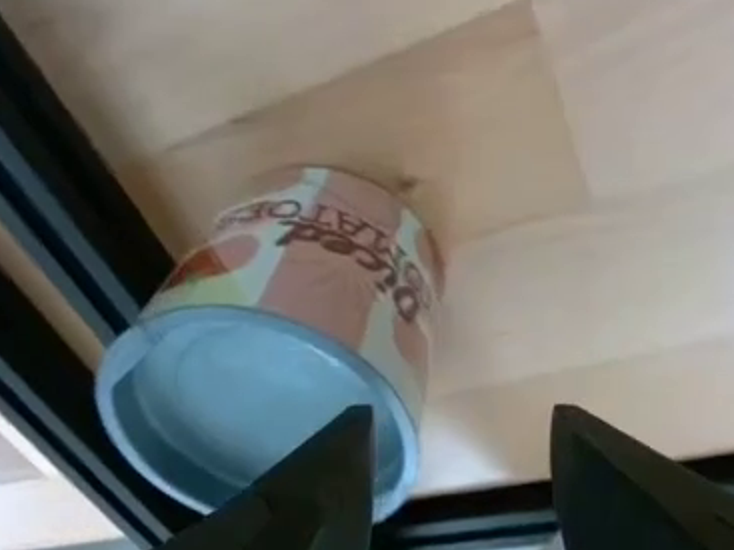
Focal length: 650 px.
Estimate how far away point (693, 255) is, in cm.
15.4
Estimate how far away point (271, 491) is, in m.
0.074
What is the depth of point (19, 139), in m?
0.146
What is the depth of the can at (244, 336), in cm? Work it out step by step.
Actual size ≈ 5.6 cm
Edges: (139, 321), (428, 362)
Size in the image = √((428 - 139)² + (362 - 321)²) = 292 px
Depth = focal length · actual size / size in the image = 650 · 5.6 / 292 = 12.5 cm
